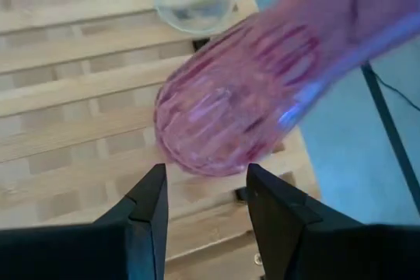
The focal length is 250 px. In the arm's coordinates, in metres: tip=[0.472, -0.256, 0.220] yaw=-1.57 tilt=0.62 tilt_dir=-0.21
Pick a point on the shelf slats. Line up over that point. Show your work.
Shelf slats: pixel (30, 135)
Where the gripper would land: (185, 187)
Error right in the picture ≈ -0.096 m
Error up in the picture ≈ 0.029 m
Picture right, in the arm's axes = (cos(yaw), sin(yaw)) = (cos(-1.57), sin(-1.57)) = (0.001, -1.000)
Picture up, in the arm's axes = (-sin(yaw), cos(yaw)) = (1.000, 0.001)
Move = error right × picture right + error up × picture up = -0.096 × (0.001, -1.000) + 0.029 × (1.000, 0.001) = (0.029, 0.096) m
Goal = tip + move = (0.472, -0.256) + (0.029, 0.096) = (0.501, -0.160) m
Length of the move = √(0.029² + 0.096²) = 0.100 m
Lined up to begin with (within 0.02 m)? 0.100 ≥ 0.02, so no
